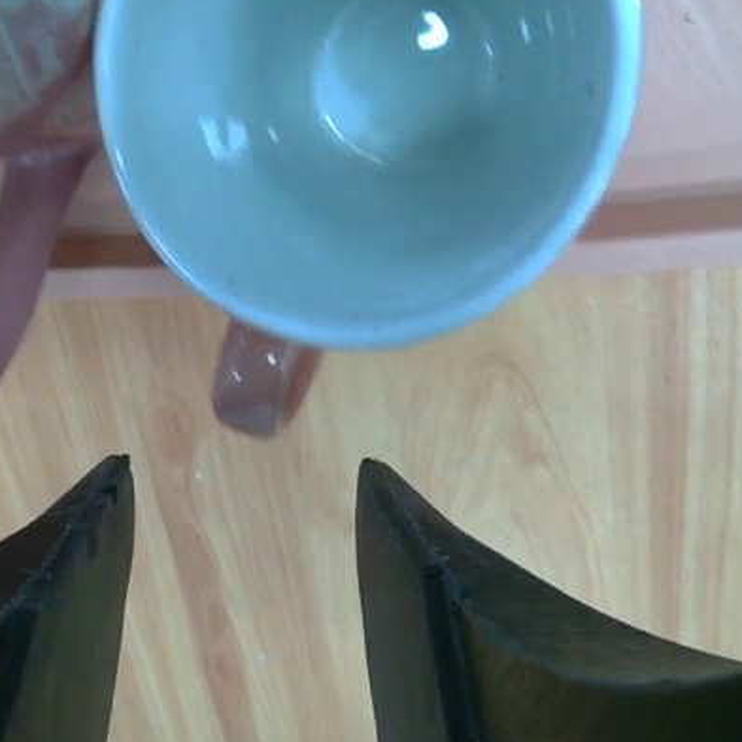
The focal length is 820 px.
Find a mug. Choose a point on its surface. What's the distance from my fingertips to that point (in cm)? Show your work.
Where the fingertips would meet: at (244, 475), depth ~ 14.9 cm
Mug: at (369, 97), depth ~ 17.0 cm
Ahead = object depth - fingertip depth = 17.0 - 14.9 = 2.1 cm
Right of the fingertips ~ 2.6 cm
Down from the fingertips ~ -7.6 cm
Distance = sqrt(ahead**2 + right**2 + down**2) = sqrt(2.1**2 + 2.6**2 + (-7.6)**2) = 8.3 cm
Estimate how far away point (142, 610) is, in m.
0.277
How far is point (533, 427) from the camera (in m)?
0.221
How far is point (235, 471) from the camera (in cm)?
24.8
